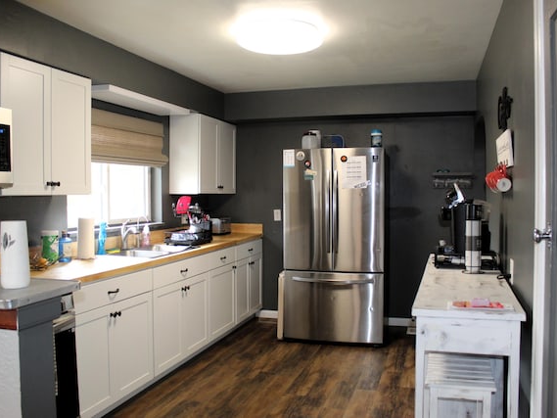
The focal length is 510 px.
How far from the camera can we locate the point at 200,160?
179 inches

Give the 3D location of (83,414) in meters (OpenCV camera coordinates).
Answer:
(-1.03, 1.09, 2.69)

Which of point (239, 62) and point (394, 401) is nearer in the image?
point (394, 401)

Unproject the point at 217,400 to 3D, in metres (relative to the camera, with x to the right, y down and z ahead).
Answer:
(-0.38, 1.21, 3.19)

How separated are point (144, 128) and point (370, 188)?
1949mm

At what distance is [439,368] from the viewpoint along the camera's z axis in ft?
7.05

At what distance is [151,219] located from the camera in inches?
178

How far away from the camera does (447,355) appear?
233 centimetres

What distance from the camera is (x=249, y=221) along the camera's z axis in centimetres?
537

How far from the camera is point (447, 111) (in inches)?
177

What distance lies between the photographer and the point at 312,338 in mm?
4425

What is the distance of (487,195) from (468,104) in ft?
3.21

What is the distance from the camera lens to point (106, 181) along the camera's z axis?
3.98 metres

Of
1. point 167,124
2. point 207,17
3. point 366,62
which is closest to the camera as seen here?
point 207,17

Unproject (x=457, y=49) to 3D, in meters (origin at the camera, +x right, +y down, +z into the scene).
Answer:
(1.26, -1.13, 3.55)

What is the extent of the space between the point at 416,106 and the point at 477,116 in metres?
0.53

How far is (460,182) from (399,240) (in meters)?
0.84

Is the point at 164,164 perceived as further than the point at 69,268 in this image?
Yes

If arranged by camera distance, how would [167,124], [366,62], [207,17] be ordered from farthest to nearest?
[167,124] → [366,62] → [207,17]

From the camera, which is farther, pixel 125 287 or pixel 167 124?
pixel 167 124

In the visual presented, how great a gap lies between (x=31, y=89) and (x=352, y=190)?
2.54 metres

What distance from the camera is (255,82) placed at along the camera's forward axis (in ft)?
15.0

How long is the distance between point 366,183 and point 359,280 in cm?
83
